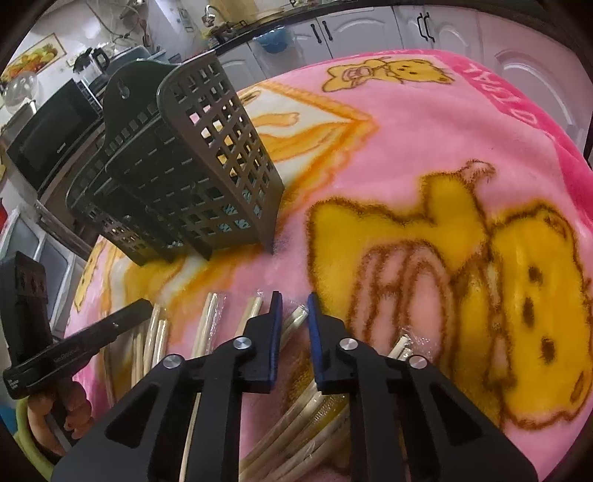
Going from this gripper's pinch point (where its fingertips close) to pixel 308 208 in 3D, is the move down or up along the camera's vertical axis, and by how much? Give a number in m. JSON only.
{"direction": "up", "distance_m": 0.061}

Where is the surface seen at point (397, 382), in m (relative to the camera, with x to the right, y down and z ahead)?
(0.035, 0.047, 0.061)

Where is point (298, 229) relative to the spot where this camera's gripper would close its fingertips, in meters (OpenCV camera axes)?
(0.001, -0.046, 0.022)

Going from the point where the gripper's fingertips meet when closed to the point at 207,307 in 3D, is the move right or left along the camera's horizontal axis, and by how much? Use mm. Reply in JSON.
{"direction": "left", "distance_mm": 57}

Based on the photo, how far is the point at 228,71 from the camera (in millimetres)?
1036

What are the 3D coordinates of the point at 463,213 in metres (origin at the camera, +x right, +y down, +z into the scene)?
(0.101, -0.018, 0.109)

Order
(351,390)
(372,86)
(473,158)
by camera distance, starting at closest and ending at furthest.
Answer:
(351,390) < (473,158) < (372,86)

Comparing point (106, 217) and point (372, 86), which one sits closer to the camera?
point (106, 217)

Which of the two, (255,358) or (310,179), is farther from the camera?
(310,179)

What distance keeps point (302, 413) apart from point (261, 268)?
0.09 meters

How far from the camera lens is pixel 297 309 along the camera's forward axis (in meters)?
0.12

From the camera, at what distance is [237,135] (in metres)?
0.12

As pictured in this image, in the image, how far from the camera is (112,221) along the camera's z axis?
149mm

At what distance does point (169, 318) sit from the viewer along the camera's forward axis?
5.98 inches

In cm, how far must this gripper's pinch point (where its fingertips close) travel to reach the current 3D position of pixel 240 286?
4.1

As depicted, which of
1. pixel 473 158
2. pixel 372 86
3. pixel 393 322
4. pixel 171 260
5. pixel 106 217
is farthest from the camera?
pixel 372 86

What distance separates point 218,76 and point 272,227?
107 millimetres

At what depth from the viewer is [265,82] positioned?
42.3cm

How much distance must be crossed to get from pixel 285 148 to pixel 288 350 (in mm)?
184

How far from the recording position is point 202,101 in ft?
0.31

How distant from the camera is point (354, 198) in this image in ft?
0.48

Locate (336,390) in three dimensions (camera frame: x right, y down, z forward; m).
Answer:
(0.015, 0.051, 0.066)

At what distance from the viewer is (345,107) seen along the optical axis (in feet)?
0.73

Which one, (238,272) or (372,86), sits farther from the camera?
(372,86)

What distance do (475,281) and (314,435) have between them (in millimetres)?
111

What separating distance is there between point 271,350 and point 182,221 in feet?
0.36

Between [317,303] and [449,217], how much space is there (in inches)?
3.63
